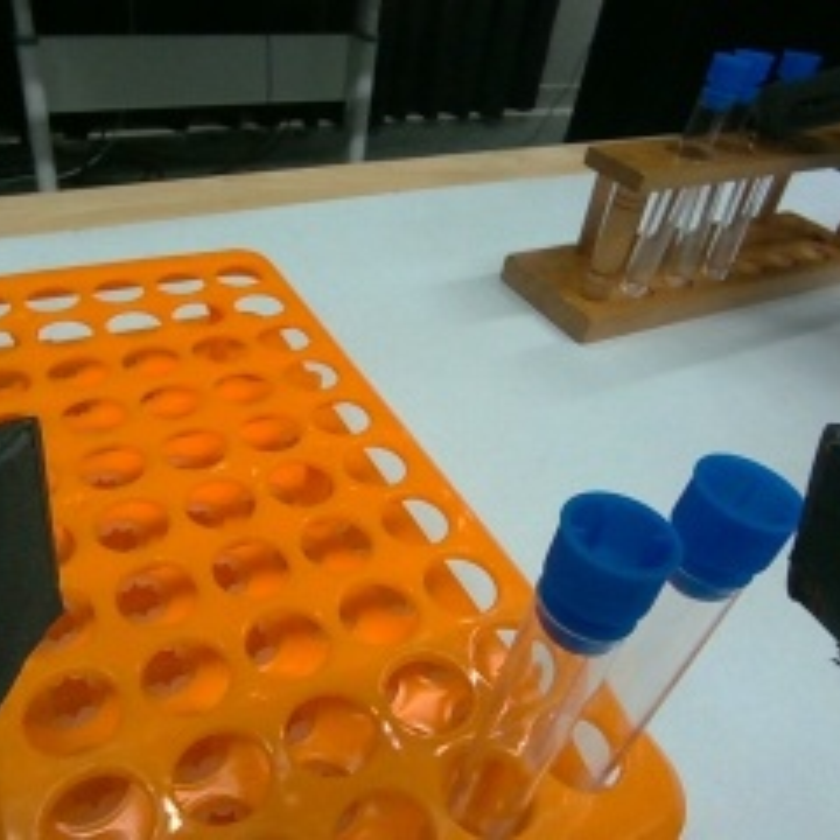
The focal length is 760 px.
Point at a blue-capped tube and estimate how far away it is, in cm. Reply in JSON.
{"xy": [614, 544], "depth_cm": 10.6}
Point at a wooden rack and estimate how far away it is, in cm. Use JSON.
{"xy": [796, 257], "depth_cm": 44.7}
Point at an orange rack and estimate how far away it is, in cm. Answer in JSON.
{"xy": [250, 691], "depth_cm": 15.4}
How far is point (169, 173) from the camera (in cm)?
200.3
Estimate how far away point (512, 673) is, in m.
0.123
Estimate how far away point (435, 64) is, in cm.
244.7
